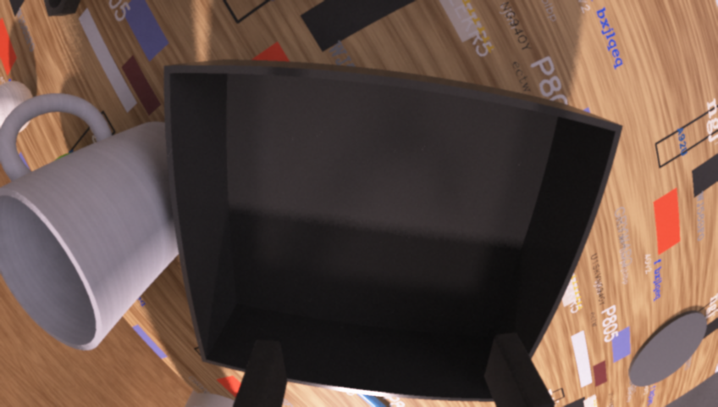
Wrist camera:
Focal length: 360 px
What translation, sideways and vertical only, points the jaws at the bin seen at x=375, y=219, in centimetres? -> 0.2 centimeters left / 2.5 centimeters up
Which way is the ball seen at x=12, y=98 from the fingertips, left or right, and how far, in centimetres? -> 24.7 centimeters left
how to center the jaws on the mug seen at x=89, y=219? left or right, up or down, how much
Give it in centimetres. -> 10.8 centimeters left / 5.6 centimeters up
